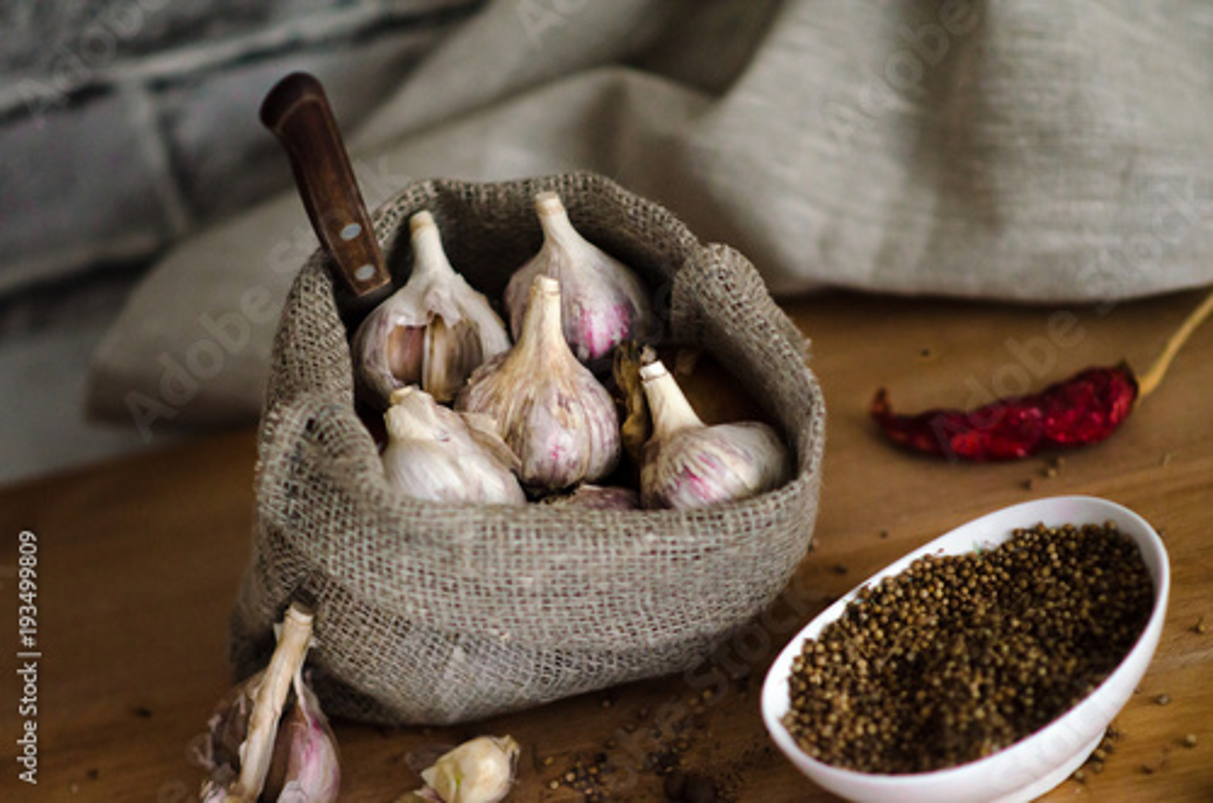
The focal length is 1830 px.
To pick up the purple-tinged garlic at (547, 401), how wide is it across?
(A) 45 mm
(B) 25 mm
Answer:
(A)
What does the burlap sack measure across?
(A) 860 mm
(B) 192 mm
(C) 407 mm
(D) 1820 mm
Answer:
(B)
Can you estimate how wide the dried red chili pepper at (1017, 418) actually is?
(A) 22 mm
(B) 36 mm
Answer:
(A)
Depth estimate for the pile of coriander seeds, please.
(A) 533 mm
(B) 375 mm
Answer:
(A)
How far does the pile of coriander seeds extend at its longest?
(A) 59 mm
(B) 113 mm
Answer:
(B)
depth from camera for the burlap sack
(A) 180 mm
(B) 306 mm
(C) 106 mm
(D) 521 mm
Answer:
(D)
